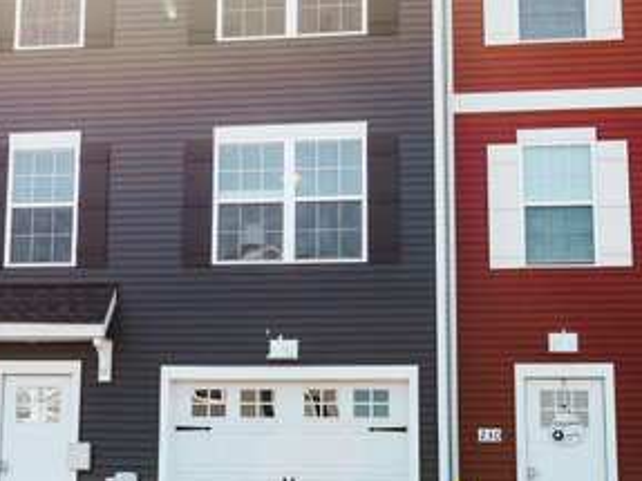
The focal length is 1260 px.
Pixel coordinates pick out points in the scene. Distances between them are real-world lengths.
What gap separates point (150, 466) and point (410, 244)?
4.02 metres

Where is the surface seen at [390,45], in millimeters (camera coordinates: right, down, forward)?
(832, -2348, 15173)

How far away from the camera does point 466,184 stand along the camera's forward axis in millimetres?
15060

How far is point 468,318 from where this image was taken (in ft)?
48.6

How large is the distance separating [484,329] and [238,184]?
340cm

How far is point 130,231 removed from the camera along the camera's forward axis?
1527 cm

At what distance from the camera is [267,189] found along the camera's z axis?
1519cm

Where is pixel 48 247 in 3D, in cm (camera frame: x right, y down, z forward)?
(-339, 8, 1543)

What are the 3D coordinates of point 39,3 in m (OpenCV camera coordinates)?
(-3.64, -3.06, 15.97)

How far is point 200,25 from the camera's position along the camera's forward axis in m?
15.5

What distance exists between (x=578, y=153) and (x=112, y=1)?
6062mm

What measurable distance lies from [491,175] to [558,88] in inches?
51.8

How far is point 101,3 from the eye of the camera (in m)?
15.8

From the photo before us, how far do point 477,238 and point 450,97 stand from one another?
174 centimetres

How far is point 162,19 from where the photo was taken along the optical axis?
1565 cm

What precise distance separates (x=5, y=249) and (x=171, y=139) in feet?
8.14

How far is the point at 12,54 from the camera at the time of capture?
52.1ft

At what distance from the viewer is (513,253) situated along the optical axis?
14878mm
